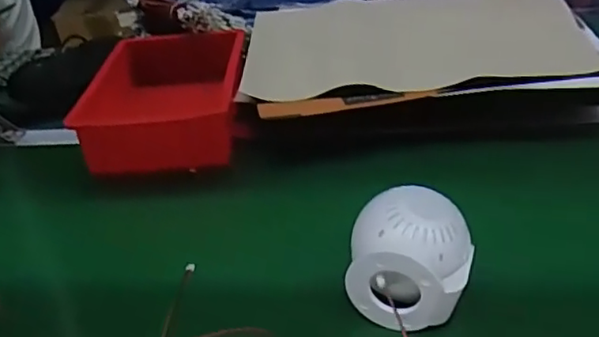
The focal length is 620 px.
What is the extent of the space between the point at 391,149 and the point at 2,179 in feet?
1.834

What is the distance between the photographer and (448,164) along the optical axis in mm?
896

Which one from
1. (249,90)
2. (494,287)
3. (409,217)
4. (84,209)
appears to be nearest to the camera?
(409,217)

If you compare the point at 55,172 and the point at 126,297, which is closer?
the point at 55,172

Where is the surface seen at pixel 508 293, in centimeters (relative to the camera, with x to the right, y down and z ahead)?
(29.8, 17.8, 88.3)

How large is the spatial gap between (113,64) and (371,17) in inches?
15.66

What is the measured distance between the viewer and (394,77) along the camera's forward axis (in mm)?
811

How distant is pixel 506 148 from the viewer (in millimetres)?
880

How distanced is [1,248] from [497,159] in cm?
72.4

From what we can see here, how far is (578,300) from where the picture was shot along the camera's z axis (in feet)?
2.816

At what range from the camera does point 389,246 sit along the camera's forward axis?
1.750 feet

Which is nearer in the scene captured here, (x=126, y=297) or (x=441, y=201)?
(x=441, y=201)

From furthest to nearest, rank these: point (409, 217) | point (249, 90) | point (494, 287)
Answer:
point (494, 287) > point (249, 90) > point (409, 217)

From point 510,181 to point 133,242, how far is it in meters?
0.642

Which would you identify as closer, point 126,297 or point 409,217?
point 409,217

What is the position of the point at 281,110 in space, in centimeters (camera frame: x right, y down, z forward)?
(-2.2, -7.3, 77.2)

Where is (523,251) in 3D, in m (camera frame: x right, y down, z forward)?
(0.320, 0.119, 0.883)

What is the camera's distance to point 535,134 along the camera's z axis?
2.847 ft

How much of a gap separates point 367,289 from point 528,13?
0.602 metres

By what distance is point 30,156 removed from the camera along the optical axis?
92.1cm

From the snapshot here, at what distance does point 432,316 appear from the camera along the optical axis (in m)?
0.535

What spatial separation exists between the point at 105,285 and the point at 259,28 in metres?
0.507

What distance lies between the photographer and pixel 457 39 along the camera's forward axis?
88.1 cm
